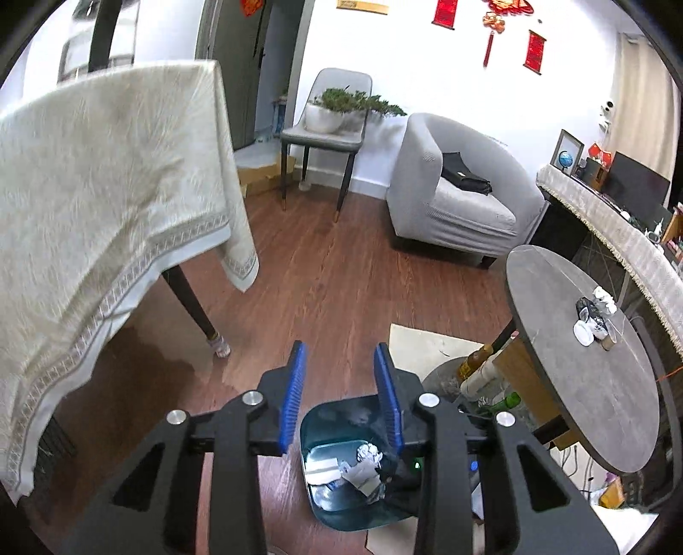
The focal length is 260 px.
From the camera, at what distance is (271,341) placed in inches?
30.62

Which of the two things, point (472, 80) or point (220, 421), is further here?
point (472, 80)

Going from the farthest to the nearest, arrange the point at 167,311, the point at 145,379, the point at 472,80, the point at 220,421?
the point at 472,80 > the point at 167,311 > the point at 145,379 > the point at 220,421

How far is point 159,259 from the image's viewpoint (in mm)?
301

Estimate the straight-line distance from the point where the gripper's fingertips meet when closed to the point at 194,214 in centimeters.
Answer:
30.9

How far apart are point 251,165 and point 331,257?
1310mm

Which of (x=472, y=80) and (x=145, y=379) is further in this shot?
(x=472, y=80)

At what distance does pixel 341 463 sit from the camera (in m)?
0.518

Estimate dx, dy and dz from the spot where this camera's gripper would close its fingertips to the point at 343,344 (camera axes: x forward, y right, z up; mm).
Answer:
(688, 13, -160)

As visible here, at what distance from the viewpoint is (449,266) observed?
4.124ft

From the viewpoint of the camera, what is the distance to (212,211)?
1.131 ft

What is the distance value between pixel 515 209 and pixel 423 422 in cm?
136.5

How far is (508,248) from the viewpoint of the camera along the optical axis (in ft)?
3.754

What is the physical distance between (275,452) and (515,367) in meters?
0.454

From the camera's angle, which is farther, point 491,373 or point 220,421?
point 491,373

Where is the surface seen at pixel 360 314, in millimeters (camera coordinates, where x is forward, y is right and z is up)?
(923, 75, -113)

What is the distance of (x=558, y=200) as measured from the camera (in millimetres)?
1145

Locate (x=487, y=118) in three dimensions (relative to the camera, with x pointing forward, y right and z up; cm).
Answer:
(120.3, 92.3, 102.9)

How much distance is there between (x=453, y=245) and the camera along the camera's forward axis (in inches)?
45.59

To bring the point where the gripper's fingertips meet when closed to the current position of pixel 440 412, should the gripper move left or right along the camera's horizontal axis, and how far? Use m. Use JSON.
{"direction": "right", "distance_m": 0.033}

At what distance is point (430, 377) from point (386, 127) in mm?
1447

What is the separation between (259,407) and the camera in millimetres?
74

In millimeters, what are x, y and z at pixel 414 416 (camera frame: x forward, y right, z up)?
(77, 25, -44)

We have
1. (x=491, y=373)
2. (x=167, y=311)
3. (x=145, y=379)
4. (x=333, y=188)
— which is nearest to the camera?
(x=491, y=373)

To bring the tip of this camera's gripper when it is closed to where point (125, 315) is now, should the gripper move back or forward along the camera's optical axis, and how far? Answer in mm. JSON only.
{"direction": "forward", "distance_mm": 112}

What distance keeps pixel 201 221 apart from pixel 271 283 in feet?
2.083

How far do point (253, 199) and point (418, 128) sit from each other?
992 millimetres
